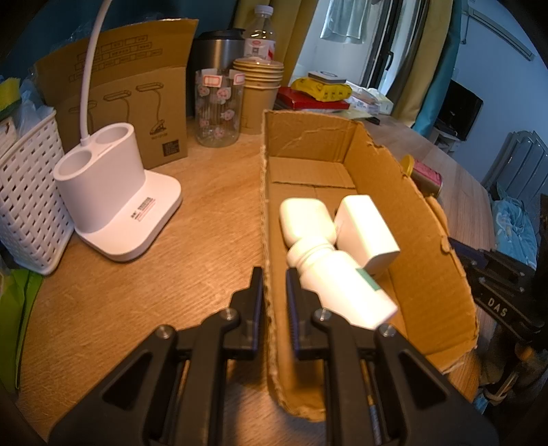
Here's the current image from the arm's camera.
1. I need to know which of the spot at pixel (310, 211) and the white block at (366, 230) is farther from the camera. Reply in plain English.
I think the spot at pixel (310, 211).
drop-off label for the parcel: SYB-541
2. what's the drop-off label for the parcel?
the drop-off label is SYB-541.
3. Distance, the white block at (366, 230) to the spot at pixel (439, 168)? Reply in plain English.
Estimated: 17 in.
4. Which sits further from the lens, the brown carton at (127, 103) or the white bottle at (339, 285)? Reply in plain English.
The brown carton is deeper.
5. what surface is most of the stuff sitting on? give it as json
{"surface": "wooden table"}
6. distance from camera to the point at (305, 220)? Reply in plain English.
I'd say 7 in.
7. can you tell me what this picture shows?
an open cardboard box with a few white items inside sits on a cluttered wooden table, with black gripper parts at the edges of the view.
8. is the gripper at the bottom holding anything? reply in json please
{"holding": null}
